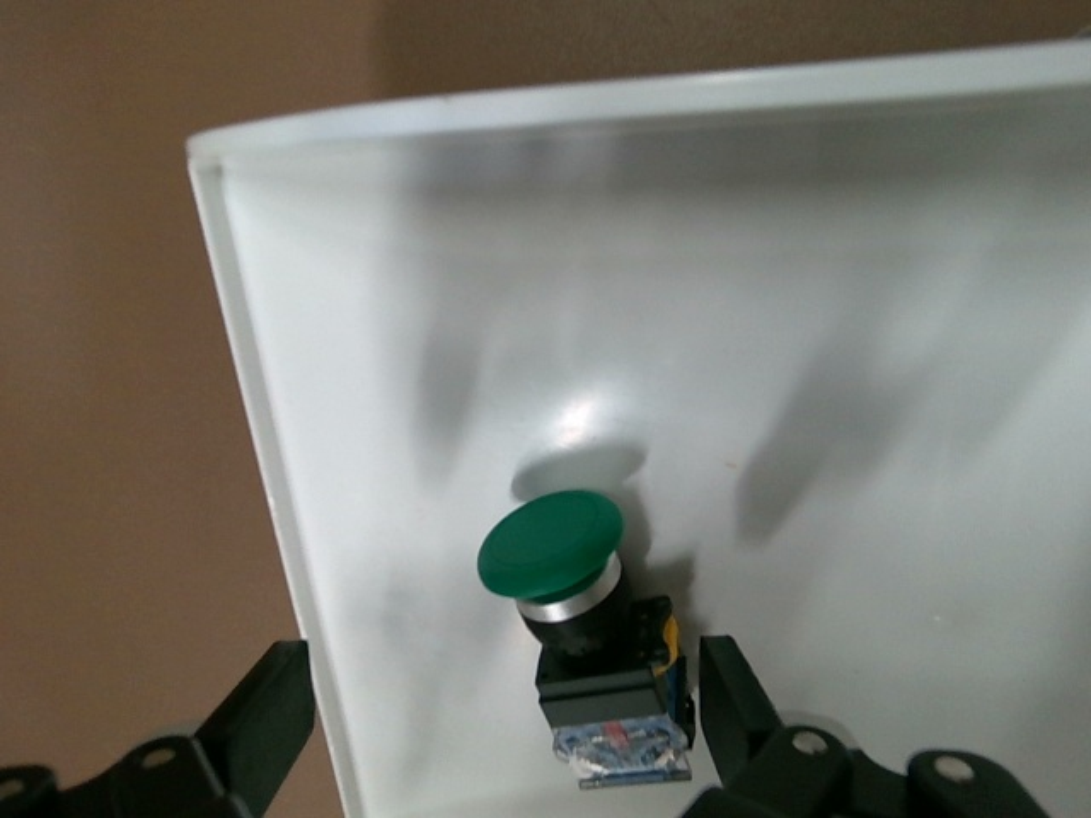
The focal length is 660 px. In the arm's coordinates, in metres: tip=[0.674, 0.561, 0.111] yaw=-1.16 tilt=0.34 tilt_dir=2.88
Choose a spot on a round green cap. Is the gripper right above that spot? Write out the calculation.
Round green cap: at (554, 544)
Going straight down, the gripper lands at: (516, 623)
Offset right in the picture ≈ 0.009 m
Offset up in the picture ≈ 0.022 m
Picture right, in the arm's axes = (cos(yaw), sin(yaw)) = (cos(-1.16), sin(-1.16)) = (0.399, -0.917)
Picture up, in the arm's axes = (-sin(yaw), cos(yaw)) = (0.917, 0.399)
Move = offset right * picture right + offset up * picture up = 0.009 * (0.399, -0.917) + 0.022 * (0.917, 0.399) = (0.024, 0.001) m
Target = tip + move = (0.674, 0.561) + (0.024, 0.001) = (0.698, 0.562) m
Length of the move = sqrt(0.024^2 + 0.001^2) = 0.024 m
Lined up (within 0.02 m)? 0.024 >= 0.02, so no
